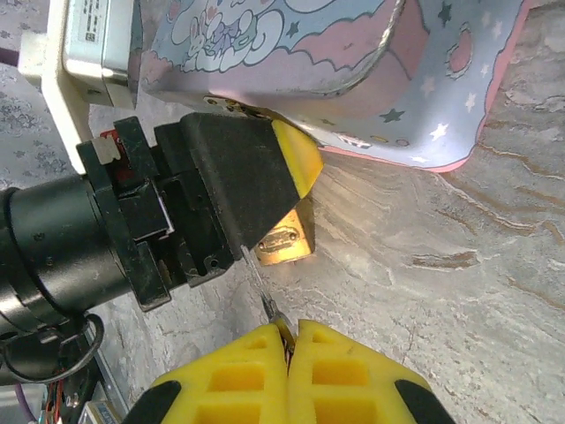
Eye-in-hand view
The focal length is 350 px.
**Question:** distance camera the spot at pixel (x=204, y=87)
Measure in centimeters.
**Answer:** Approx. 14.3 cm.

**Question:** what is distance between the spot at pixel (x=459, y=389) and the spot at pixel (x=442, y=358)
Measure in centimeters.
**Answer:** Approx. 1.1 cm.

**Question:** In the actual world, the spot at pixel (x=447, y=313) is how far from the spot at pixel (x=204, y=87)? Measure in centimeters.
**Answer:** Approx. 13.0 cm.

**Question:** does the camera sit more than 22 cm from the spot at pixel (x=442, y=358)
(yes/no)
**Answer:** No.

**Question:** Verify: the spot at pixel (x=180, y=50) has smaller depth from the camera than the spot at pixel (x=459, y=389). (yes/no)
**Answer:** No.

